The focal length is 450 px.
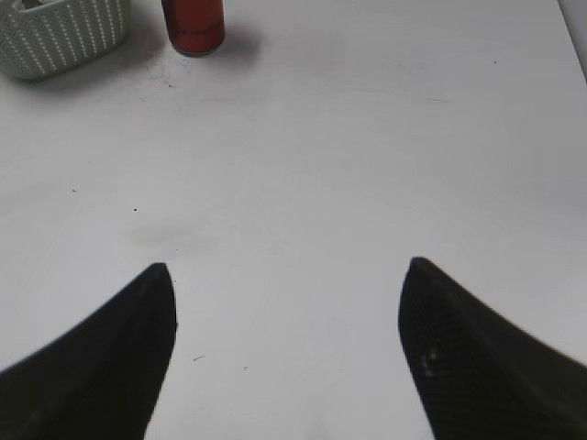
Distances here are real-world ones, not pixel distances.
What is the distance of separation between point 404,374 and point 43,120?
35.4 cm

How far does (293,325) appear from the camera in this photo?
1.021 feet

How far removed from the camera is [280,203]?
0.361 metres

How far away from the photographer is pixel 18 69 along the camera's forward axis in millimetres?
389

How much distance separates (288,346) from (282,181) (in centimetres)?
13.3

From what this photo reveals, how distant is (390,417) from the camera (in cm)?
28.5

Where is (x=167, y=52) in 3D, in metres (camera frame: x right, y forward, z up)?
(-0.125, 0.441, 0.147)

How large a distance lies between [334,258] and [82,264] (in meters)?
0.183

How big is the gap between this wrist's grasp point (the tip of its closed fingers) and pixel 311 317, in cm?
20.2

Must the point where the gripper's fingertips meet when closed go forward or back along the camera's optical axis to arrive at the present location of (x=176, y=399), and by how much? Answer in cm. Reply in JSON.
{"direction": "forward", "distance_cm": 16.2}

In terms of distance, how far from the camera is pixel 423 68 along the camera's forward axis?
0.450 m

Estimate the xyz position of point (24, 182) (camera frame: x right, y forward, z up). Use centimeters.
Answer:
(-21.3, 35.7, 1.6)

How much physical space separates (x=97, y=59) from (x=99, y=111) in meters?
0.066

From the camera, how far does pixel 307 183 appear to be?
0.372 metres

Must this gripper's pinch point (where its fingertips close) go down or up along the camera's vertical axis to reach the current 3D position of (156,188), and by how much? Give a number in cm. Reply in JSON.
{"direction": "up", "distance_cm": 3.7}

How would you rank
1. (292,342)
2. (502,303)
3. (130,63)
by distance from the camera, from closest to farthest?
(292,342)
(502,303)
(130,63)

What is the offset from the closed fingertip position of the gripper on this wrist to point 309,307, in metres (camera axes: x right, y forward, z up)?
(0.011, 0.197, -0.048)

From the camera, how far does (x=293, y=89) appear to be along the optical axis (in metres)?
0.426

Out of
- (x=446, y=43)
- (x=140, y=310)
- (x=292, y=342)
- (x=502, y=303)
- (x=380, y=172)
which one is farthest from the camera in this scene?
(x=446, y=43)

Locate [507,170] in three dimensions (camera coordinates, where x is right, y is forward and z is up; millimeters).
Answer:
(183, 390, 28)

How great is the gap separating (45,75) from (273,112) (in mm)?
206

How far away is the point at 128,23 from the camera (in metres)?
0.428

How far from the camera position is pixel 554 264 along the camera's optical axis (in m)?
0.346

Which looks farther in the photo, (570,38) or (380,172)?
(570,38)

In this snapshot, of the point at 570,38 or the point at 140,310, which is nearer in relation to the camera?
the point at 140,310
